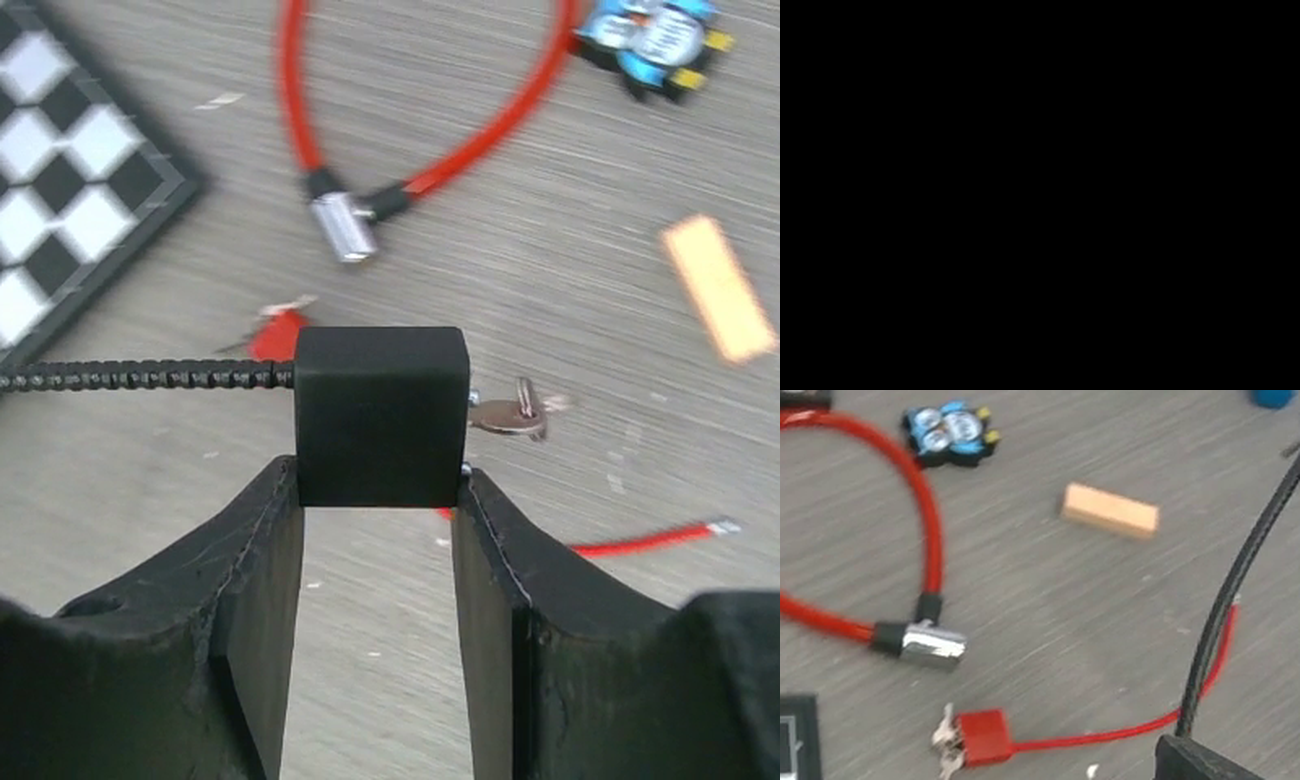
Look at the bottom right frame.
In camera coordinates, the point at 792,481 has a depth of 538 millimetres.
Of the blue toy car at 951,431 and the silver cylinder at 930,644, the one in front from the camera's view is the silver cylinder.
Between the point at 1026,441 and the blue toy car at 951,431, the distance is 73 millimetres.
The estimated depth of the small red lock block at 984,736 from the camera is 452 millimetres.
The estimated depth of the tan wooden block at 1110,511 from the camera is 592 millimetres.
